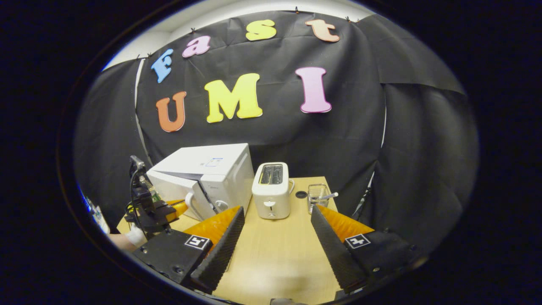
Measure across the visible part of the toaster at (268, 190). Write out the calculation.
Physical size ≈ 12.9 cm
Endpoints: (251, 190), (291, 190)
Size in pixels = 291 − 251 = 40 px
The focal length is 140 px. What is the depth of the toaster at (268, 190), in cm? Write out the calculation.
Distance from the camera = focal length × physical size ÷ size in pixels = 140 × 12.9 ÷ 40 = 45.1 cm
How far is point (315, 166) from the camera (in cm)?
80.5
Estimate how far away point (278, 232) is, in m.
0.403
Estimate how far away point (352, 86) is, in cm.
58.1
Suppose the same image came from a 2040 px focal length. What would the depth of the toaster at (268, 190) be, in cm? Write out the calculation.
Distance from the camera = focal length × physical size ÷ size in pixels = 2040 × 12.9 ÷ 40 = 657.9 cm
